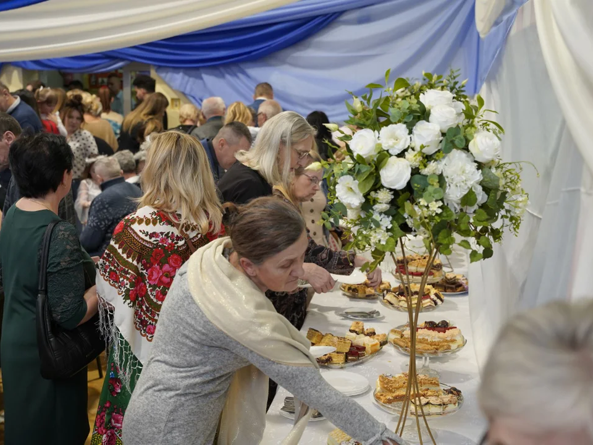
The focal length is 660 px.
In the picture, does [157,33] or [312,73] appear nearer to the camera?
[157,33]

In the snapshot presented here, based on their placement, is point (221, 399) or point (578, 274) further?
point (221, 399)

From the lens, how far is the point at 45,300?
226cm

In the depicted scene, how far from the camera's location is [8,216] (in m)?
2.39

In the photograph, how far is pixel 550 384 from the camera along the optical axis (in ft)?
1.84

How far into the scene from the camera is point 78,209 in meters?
4.80

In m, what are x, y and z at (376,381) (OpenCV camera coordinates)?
(0.25, 0.50, 2.07)

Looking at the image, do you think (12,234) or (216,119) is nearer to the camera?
(12,234)

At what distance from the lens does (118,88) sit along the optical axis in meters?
9.30

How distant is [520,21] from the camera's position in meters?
2.31

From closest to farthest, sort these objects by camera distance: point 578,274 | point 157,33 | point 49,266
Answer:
1. point 578,274
2. point 49,266
3. point 157,33

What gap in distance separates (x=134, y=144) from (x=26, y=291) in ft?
11.1

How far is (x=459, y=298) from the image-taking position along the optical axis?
3095 millimetres

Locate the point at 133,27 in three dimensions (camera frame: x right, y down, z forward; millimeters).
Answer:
(-977, -1170, 3953)

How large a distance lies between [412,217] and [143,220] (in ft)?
3.57

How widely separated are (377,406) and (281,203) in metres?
0.71

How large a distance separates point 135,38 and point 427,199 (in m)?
3.24

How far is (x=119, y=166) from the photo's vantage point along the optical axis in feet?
13.6

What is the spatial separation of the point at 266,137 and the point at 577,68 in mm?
1567

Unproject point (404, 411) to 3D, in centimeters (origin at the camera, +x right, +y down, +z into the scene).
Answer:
(28, 49, 171)

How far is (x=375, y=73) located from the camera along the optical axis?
21.7ft

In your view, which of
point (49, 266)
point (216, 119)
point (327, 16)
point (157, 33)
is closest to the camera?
point (49, 266)

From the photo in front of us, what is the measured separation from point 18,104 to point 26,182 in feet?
8.40
